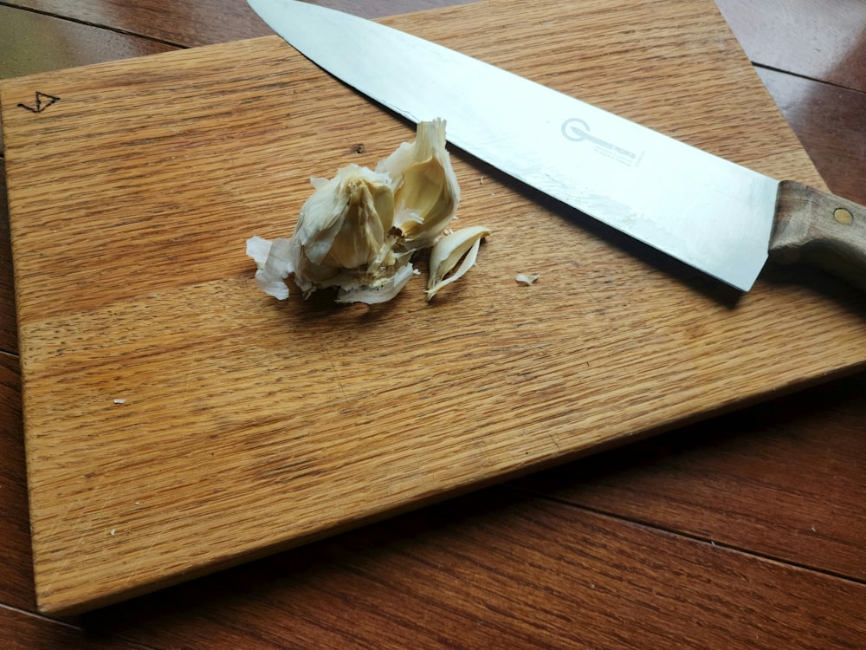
Measured from the camera, the garlic bulb is 287 millimeters away.
The range from the camera to the garlic peel fragment near 453,256 is 307 millimeters.
Measured point to point, the garlic bulb near 366,225 and the garlic peel fragment near 453,256 are 34 millimeters apart.
The camera is separated from point 413,61 by 332 millimeters.
Point 413,61 lies at a distance from point 707,126 of about 105 millimeters.
Point 707,126 appears at a camera distance of 339 millimeters.
